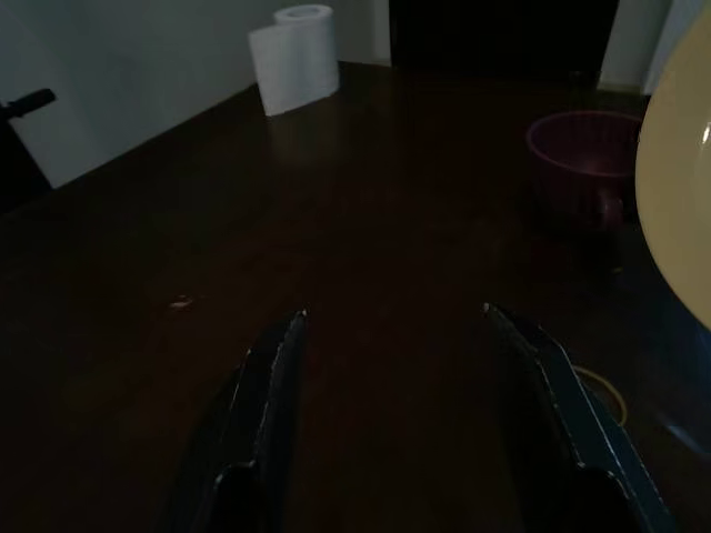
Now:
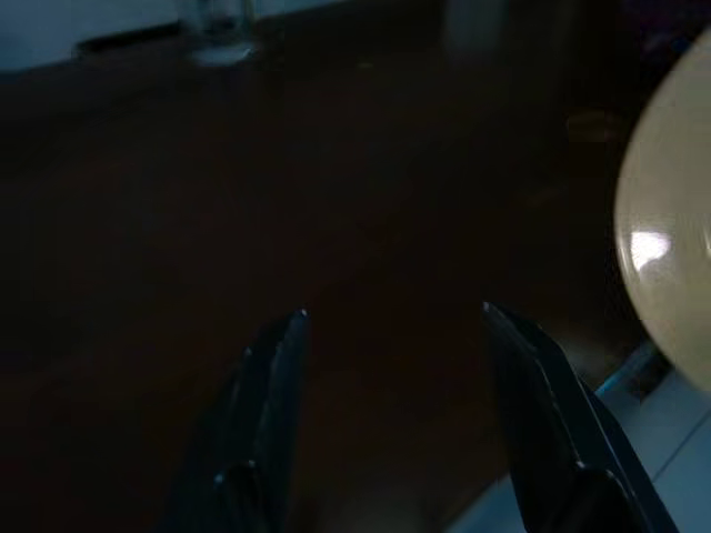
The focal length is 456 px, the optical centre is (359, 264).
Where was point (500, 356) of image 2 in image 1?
on the gripper
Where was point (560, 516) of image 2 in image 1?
on the gripper
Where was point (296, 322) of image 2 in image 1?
on the gripper
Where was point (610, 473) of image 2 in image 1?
on the gripper
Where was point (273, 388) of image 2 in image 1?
on the gripper
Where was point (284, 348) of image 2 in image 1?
on the gripper
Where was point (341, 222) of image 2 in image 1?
out of view
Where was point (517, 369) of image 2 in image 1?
on the gripper
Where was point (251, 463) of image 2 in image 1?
on the gripper
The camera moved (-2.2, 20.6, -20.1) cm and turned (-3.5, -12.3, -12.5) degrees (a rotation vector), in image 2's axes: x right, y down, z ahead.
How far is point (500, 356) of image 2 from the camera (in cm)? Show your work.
In image 1: it moves with the camera, so can't triangulate
Depth by eye ≈ 9.7 cm
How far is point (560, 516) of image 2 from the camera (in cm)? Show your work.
In image 1: it moves with the camera, so can't triangulate
Depth by eye ≈ 6.9 cm
